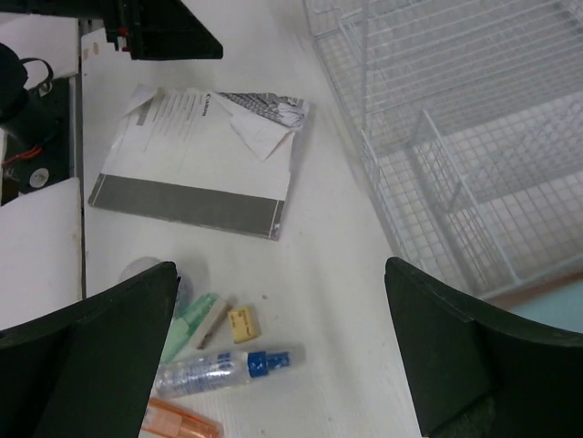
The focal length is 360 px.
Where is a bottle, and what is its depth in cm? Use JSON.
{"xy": [230, 369], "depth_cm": 33.1}
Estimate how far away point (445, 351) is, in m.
0.091
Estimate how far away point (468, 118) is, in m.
0.413
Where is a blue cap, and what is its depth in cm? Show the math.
Pixel: (261, 362)
Opposite edges: (248, 366), (288, 358)
Size in pixels = sqrt((288 - 248)^2 + (366 - 358)^2) = 41 px
True size ≈ 3.8 cm
Depth = focal length * true size / size in pixels = 360 * 3.8 / 41 = 33.4 cm
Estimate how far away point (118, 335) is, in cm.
10.0
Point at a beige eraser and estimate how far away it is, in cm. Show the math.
Pixel: (243, 328)
Opposite edges: (236, 308), (247, 340)
Size in pixels = sqrt((247 - 236)^2 + (340 - 308)^2) = 34 px
True size ≈ 3.3 cm
Depth = focal length * true size / size in pixels = 360 * 3.3 / 34 = 34.9 cm
